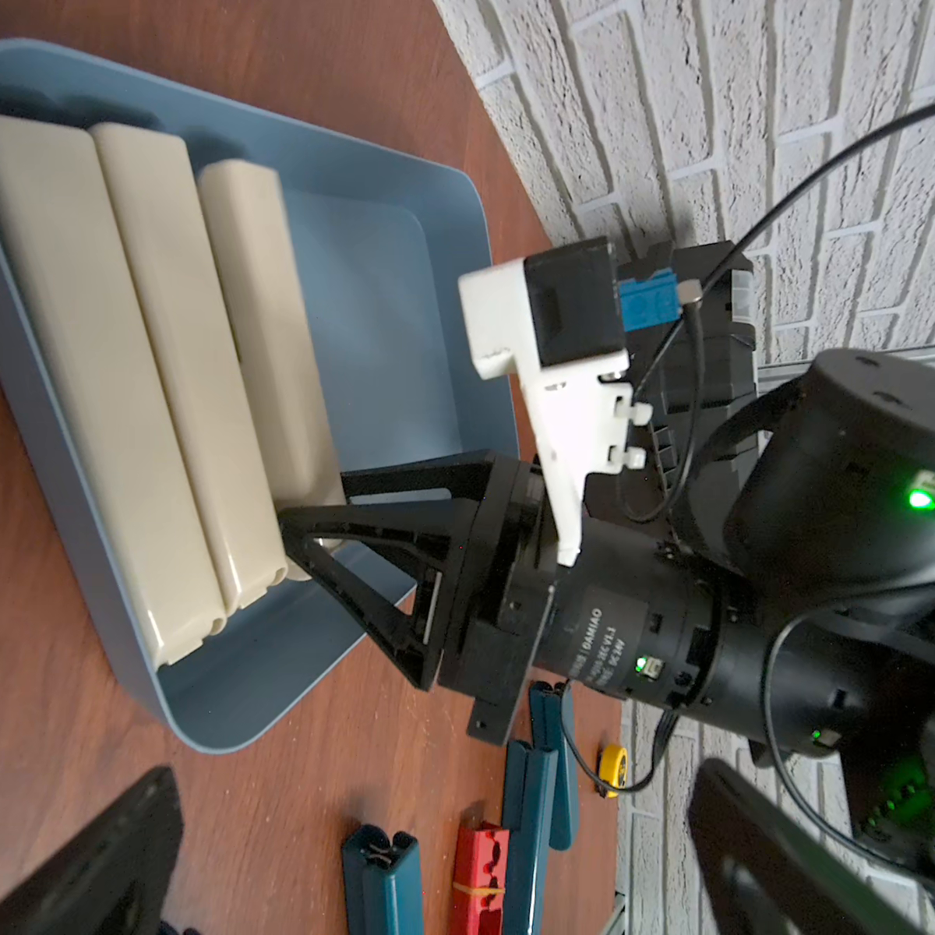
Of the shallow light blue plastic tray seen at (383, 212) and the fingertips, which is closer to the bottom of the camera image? the fingertips
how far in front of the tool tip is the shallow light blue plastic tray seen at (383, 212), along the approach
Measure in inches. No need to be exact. approx. 11 in
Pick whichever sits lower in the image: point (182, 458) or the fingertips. the fingertips
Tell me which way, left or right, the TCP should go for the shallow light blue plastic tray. left
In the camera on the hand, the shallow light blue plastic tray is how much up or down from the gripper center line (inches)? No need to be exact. up 3 in
